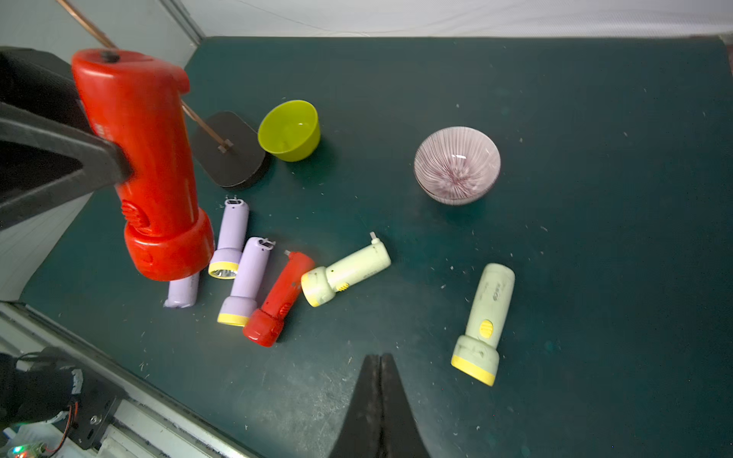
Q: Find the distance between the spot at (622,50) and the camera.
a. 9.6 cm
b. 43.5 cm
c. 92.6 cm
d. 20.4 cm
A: b. 43.5 cm
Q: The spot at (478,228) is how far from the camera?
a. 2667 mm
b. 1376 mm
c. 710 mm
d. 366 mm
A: d. 366 mm
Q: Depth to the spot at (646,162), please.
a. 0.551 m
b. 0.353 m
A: b. 0.353 m
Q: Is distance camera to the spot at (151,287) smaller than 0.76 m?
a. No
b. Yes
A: b. Yes
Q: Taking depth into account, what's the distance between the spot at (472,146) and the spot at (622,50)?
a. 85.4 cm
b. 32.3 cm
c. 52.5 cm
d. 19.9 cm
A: b. 32.3 cm
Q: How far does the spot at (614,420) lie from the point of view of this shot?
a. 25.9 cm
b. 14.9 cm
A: a. 25.9 cm
